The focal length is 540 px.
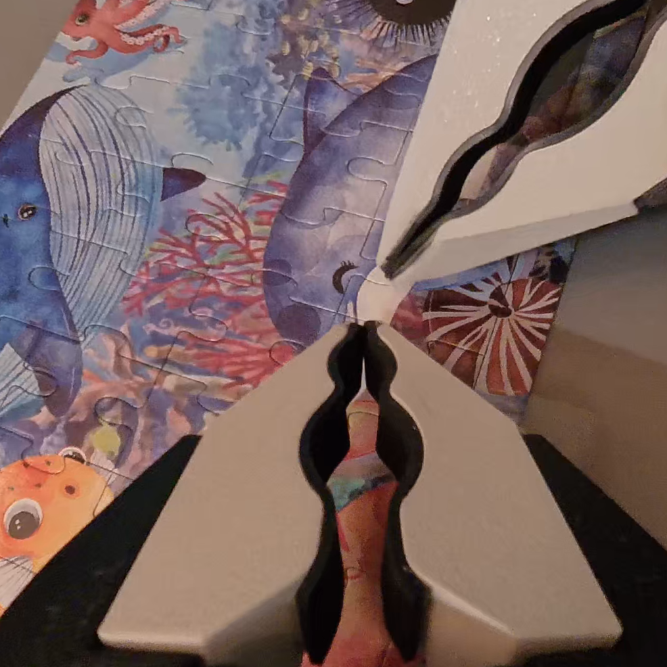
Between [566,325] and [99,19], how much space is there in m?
0.220

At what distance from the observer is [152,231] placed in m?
0.197

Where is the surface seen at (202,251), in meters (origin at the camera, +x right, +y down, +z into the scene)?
(-0.042, -0.026, 0.189)

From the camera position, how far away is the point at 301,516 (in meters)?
0.080

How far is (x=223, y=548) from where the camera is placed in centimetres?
7.5

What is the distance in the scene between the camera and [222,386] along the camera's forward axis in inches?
6.64

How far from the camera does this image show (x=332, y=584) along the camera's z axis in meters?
0.076

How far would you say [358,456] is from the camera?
15.2 centimetres

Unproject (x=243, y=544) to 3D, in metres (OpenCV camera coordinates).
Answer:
(-0.012, 0.030, 0.075)

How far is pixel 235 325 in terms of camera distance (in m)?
0.176

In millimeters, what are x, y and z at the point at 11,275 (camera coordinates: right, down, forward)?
(-110, -18, 202)

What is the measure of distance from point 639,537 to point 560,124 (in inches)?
5.74

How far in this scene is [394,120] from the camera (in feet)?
0.633

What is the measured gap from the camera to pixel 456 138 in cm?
12.8
